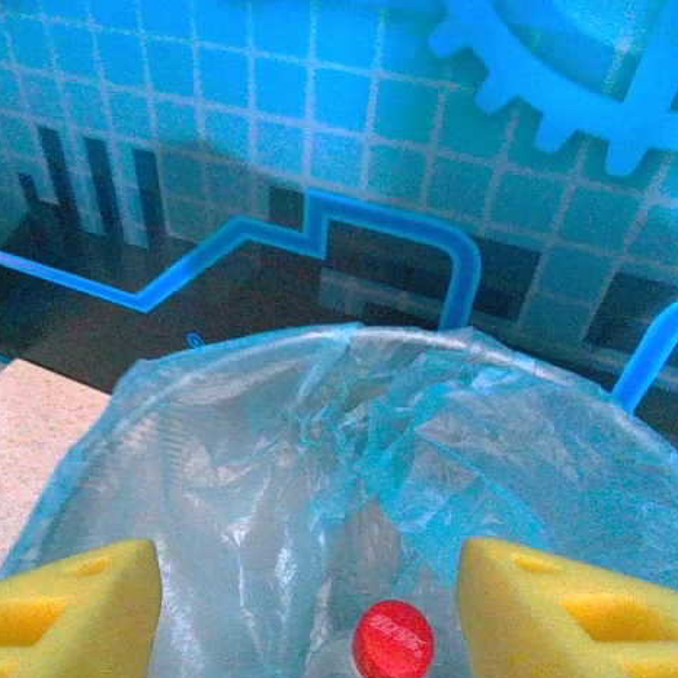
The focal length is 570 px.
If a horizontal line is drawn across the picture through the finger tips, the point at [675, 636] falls below it.
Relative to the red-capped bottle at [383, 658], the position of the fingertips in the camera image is higher.
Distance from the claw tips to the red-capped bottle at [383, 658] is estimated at 14.3 cm.
